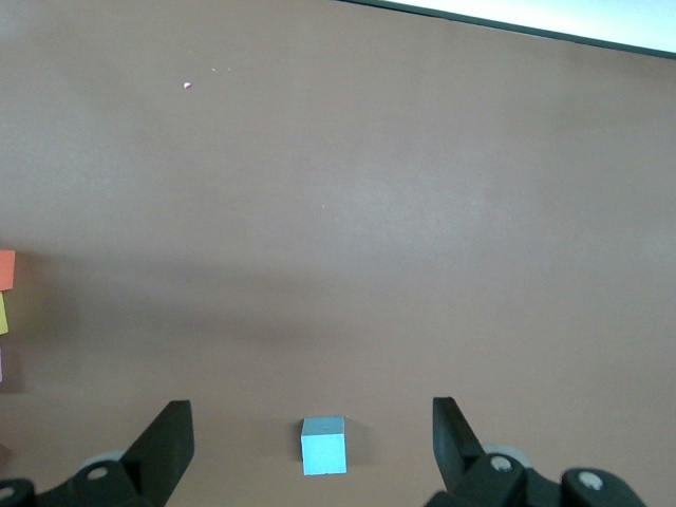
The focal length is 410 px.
> the lone light blue block how wide
(in millimetres) Answer in JSON.
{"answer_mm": 64}
> what depth is the lone light blue block at
(in millimetres) Answer in JSON.
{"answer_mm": 576}
